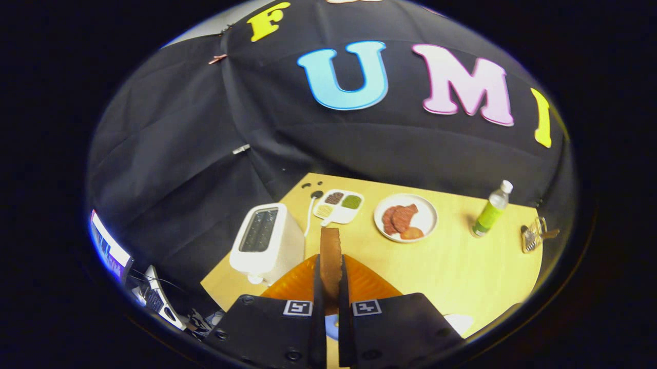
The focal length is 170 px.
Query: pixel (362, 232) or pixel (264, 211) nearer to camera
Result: pixel (264, 211)
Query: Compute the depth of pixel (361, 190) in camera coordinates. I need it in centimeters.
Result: 67.3
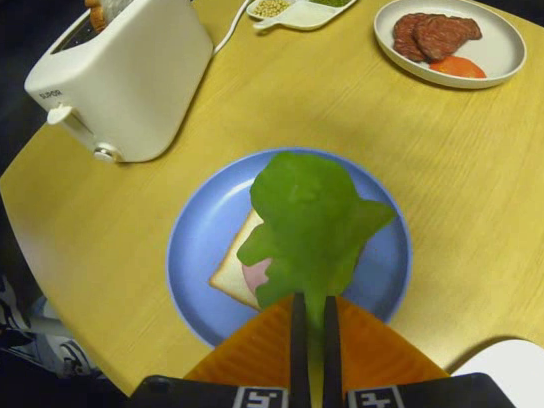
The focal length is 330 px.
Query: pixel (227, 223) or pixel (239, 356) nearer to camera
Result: pixel (239, 356)
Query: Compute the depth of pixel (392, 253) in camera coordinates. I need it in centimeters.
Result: 23.9
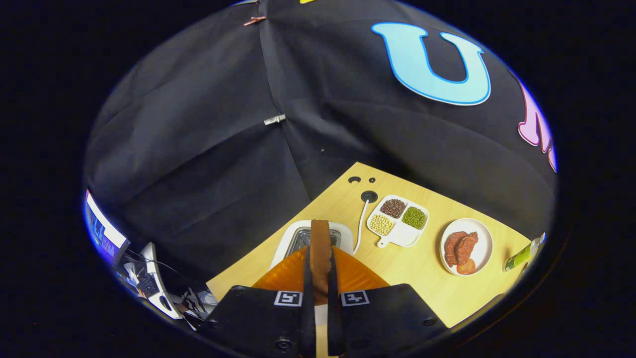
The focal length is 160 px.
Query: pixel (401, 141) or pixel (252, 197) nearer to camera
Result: pixel (401, 141)
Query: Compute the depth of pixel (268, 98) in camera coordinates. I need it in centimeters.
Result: 67.0
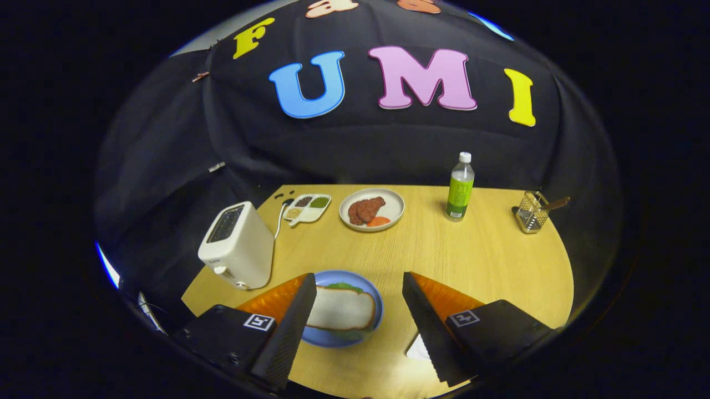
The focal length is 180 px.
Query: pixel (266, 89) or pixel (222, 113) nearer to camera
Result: pixel (266, 89)
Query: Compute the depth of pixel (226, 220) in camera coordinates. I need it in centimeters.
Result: 38.9
